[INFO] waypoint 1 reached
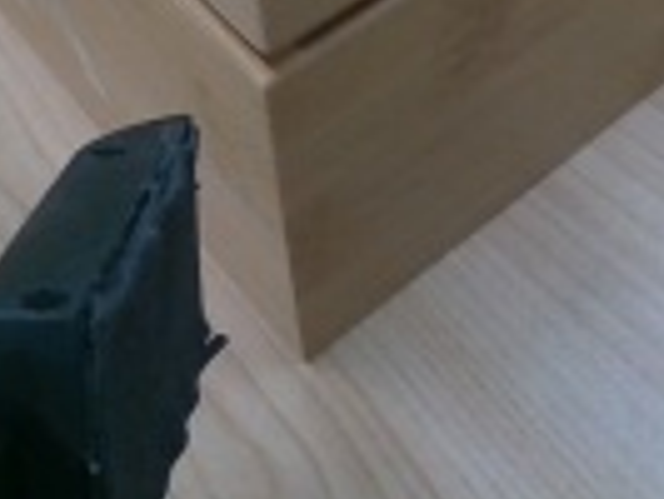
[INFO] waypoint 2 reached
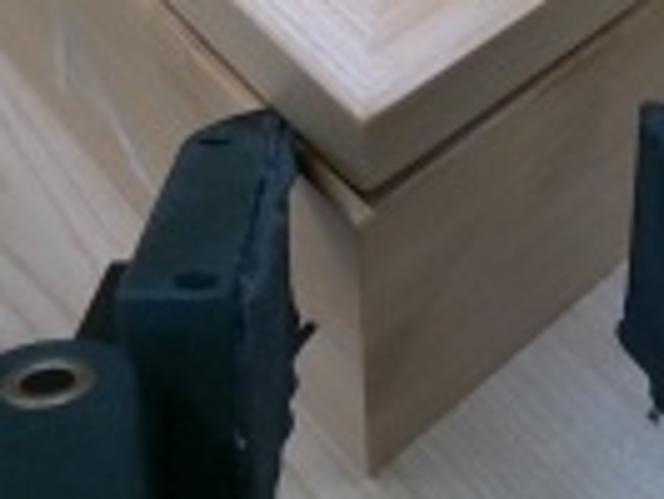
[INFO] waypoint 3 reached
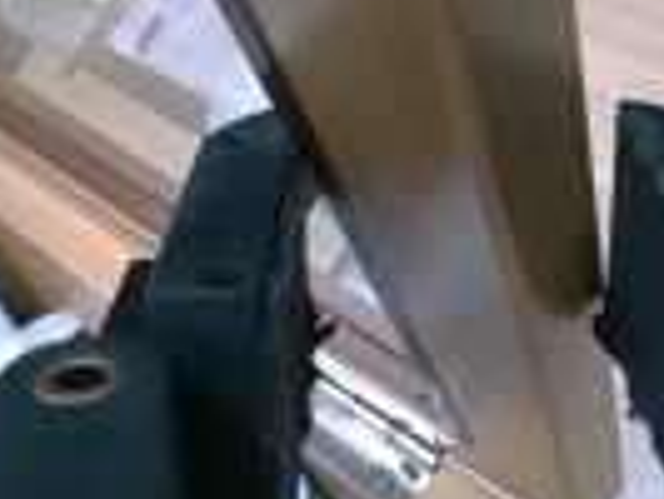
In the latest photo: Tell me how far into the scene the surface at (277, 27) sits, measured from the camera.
Approximately 9.3 cm.

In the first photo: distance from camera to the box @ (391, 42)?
Approximately 12.1 cm.

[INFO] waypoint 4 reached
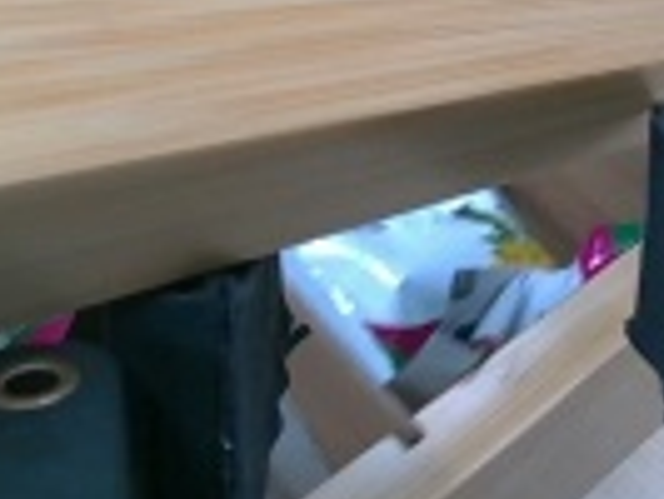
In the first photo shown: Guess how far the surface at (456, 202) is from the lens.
Approximately 16.9 cm.

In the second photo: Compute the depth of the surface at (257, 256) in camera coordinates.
Approximately 7.5 cm.

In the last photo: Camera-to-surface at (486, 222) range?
Approximately 19.9 cm.

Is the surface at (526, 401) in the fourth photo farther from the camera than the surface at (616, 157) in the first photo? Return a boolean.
False

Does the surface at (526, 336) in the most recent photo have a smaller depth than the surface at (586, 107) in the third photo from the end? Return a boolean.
False

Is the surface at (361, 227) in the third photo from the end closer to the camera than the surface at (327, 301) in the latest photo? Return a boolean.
True

